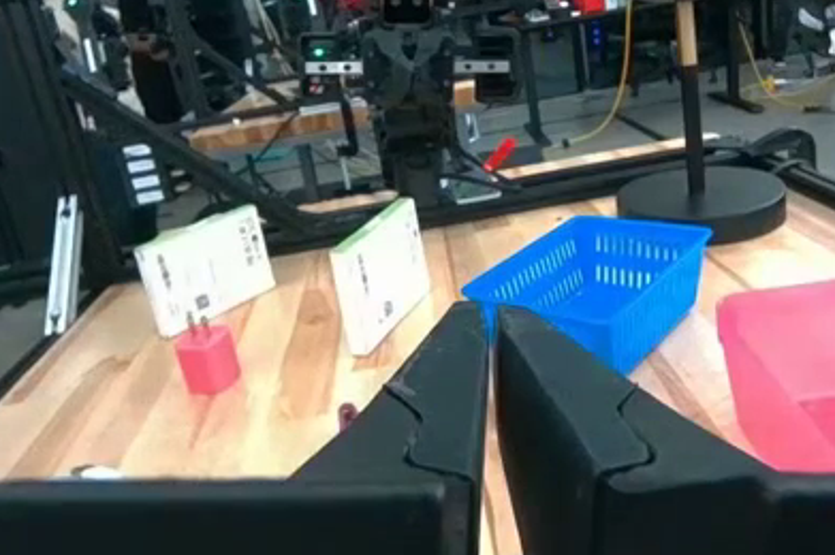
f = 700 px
Question: Turning the image 90 degrees clockwise, in which half would the blue basket @ x=601, y=276 land, top or bottom?
Answer: bottom

Question: The blue basket @ x=601, y=276 lands on which side, right or left, if the image is flipped side-to-side?
Answer: left

